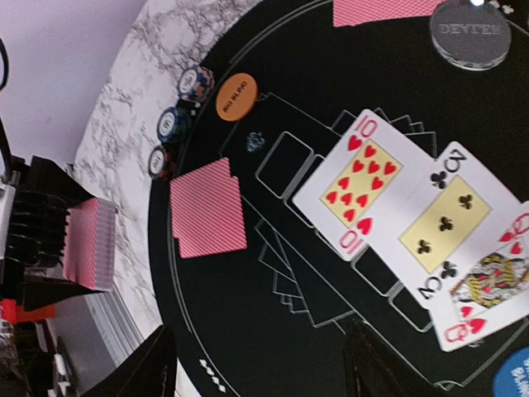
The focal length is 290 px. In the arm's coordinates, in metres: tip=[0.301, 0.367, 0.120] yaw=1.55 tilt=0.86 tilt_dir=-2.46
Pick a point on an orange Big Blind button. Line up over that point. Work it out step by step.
Orange Big Blind button: at (237, 93)
Going straight down, the gripper lands at: (355, 292)
Offset right in the image ~ -0.096 m
Offset up in the image ~ 0.174 m
Image right, in the arm's axes = (cos(yaw), sin(yaw)) = (cos(1.55), sin(1.55)) = (0.021, 1.000)
Image up, in the arm's axes = (-sin(yaw), cos(yaw)) = (-1.000, 0.021)
Move = offset right * image right + offset up * image up = -0.096 * (0.021, 1.000) + 0.174 * (-1.000, 0.021) = (-0.176, -0.092) m
New position = tip + move = (0.301, 0.367) + (-0.176, -0.092) = (0.125, 0.275) m
Length of the move = sqrt((-0.176)**2 + (-0.092)**2) = 0.199 m
Lined up before the move (within 0.02 m)? 0.199 >= 0.02, so no
